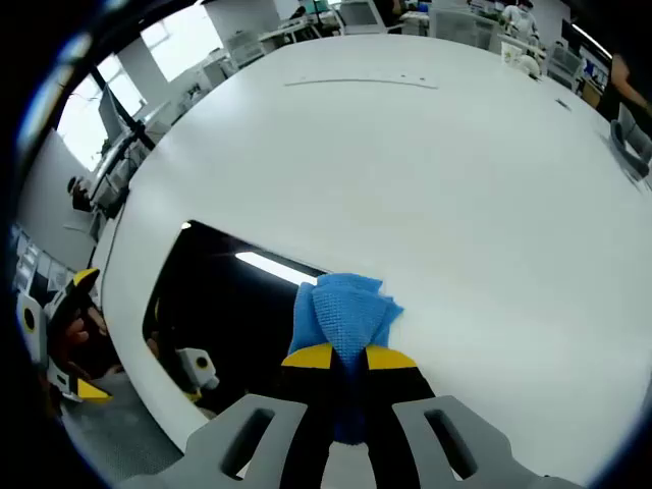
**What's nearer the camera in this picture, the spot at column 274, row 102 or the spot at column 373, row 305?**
It's the spot at column 373, row 305.

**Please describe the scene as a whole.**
The wide-angle view shows a large white table in a bright room, with a glossy dark panel lying on it and a gripper holding a blue cloth in the foreground. Desks, chairs and windows are visible in the background. Another gripper with yellow parts appears at the left side of the view.

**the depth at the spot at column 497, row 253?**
Its depth is about 13.3cm.

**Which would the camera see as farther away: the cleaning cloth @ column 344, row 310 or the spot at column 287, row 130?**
The spot at column 287, row 130 is further away.

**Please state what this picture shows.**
A gripper with yellow and black fingertips holds a folded blue cloth at the edge of a glossy black panel on a white table.

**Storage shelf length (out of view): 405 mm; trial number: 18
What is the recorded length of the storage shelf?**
The recorded length of the storage shelf is 405 mm.

